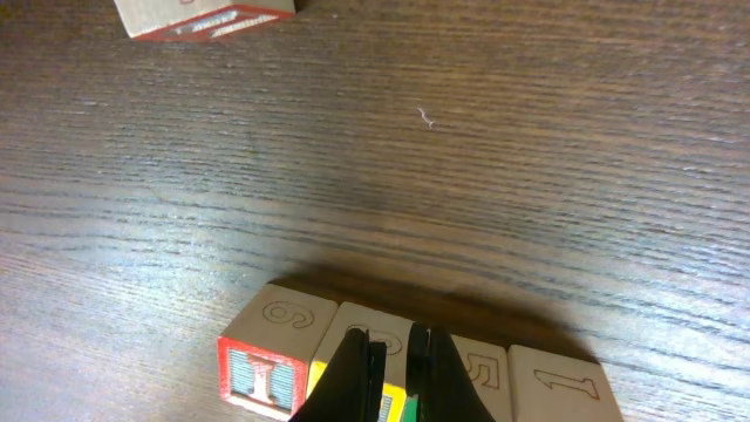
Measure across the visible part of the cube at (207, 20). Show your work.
Actual size ≈ 3.6 cm
Edges: (122, 20), (274, 20)
Apparent size = 274 - 122 = 152 px
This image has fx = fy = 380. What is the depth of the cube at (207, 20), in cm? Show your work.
Depth = focal length × actual size / apparent size = 380 × 3.6 / 152 = 9.0 cm
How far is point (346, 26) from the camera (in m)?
0.104
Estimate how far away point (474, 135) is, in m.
0.108
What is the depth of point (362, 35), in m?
0.104
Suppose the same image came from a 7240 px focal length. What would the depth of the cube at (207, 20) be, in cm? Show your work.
Depth = focal length × actual size / apparent size = 7240 × 3.6 / 152 = 171.5 cm
